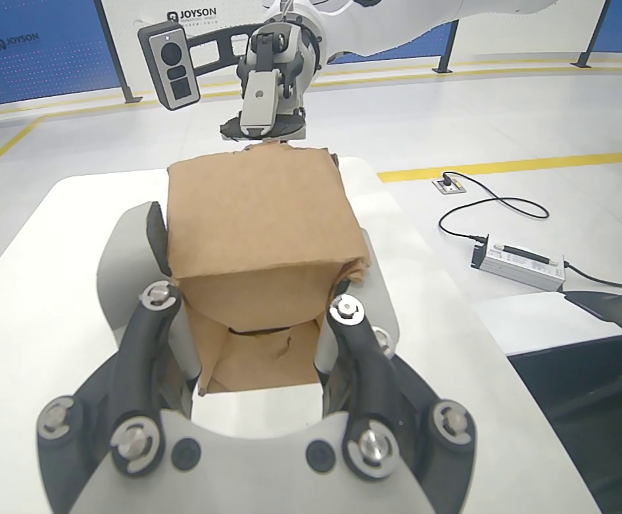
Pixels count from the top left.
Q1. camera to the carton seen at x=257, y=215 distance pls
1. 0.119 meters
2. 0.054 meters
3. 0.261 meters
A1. 1

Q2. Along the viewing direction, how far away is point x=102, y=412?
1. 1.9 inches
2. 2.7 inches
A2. 2

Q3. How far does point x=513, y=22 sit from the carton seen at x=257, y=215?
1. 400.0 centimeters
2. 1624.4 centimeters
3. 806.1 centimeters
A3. 1

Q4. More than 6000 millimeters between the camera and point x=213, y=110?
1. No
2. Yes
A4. 1

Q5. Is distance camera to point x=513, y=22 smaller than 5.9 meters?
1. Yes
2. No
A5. 1

